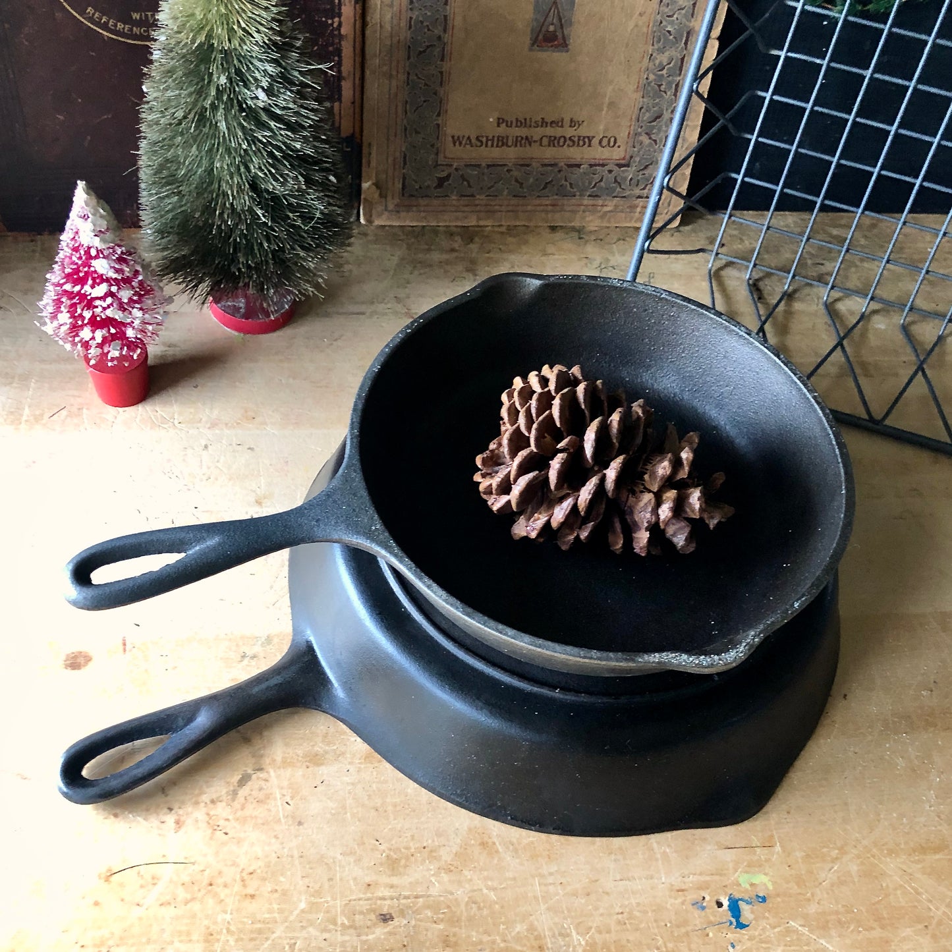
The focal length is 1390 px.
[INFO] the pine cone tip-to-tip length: 0.11 m
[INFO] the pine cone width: 0.07 m
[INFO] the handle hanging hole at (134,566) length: 0.05 m
